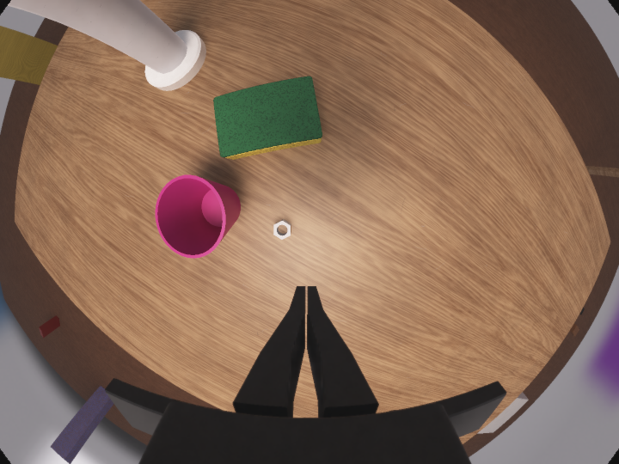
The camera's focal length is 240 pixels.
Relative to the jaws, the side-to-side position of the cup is 13 cm to the left.
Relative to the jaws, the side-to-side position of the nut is 3 cm to the left.
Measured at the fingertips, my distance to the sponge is 19 cm.
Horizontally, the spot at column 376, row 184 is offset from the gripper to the right.
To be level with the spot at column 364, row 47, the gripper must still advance 18 cm.
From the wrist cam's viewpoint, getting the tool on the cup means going up.
